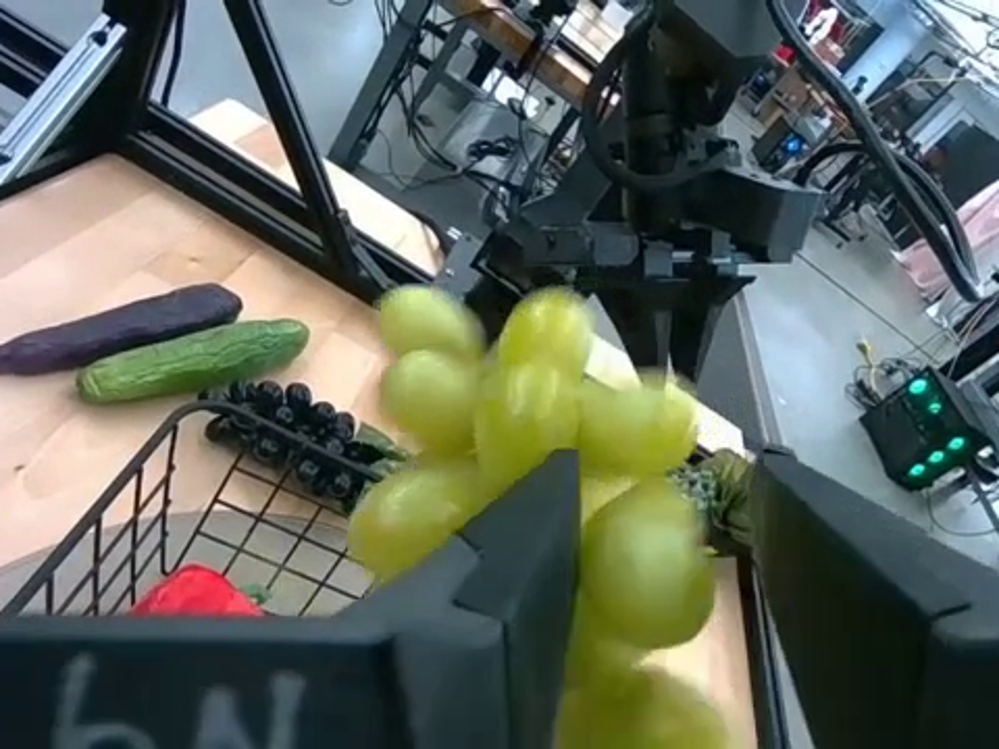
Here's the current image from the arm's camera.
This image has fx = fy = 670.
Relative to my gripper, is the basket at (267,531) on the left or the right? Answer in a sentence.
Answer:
To line up with the basket at (267,531), the gripper must shift left.
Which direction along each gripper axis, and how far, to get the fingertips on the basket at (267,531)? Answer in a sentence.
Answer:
In the end effector's frame, the offset from the fingertips to the basket at (267,531) is 0.225 m left, 0.197 m down and 0.277 m forward.
